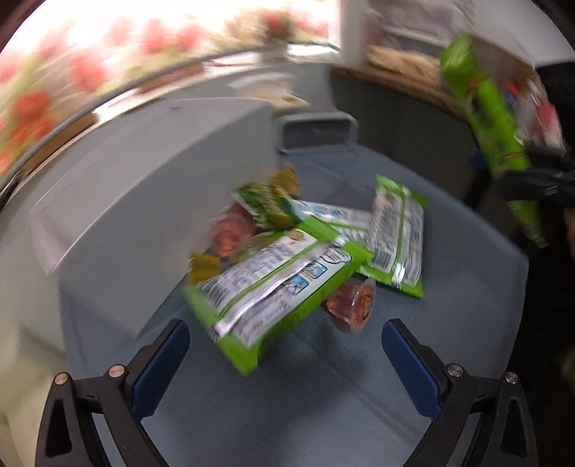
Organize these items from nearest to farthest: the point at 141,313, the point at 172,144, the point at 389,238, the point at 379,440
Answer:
1. the point at 379,440
2. the point at 141,313
3. the point at 389,238
4. the point at 172,144

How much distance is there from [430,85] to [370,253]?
0.653 meters

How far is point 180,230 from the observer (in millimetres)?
207

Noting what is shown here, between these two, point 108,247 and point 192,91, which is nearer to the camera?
point 108,247

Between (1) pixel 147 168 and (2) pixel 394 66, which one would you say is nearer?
(1) pixel 147 168

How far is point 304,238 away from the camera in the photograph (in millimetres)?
210

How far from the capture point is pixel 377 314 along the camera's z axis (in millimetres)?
202

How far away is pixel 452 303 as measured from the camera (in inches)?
7.94

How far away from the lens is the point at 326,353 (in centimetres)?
18.1

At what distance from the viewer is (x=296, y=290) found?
0.158m

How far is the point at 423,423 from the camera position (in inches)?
4.95

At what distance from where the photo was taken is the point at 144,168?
1.074 feet

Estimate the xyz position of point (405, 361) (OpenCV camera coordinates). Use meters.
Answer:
(0.050, 0.053, 0.079)

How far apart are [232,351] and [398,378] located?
145mm

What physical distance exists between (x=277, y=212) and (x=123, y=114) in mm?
415

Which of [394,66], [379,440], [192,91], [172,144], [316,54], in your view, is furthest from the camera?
[316,54]

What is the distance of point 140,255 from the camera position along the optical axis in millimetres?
169

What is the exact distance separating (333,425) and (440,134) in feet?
4.346

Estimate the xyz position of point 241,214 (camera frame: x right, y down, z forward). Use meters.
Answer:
(-0.051, -0.021, 0.254)

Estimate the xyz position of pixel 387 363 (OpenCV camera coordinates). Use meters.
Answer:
(0.089, 0.113, 0.170)

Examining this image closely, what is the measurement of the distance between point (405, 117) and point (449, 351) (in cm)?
131.3

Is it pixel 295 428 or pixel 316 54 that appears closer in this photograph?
pixel 295 428

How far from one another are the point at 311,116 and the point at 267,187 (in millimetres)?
180
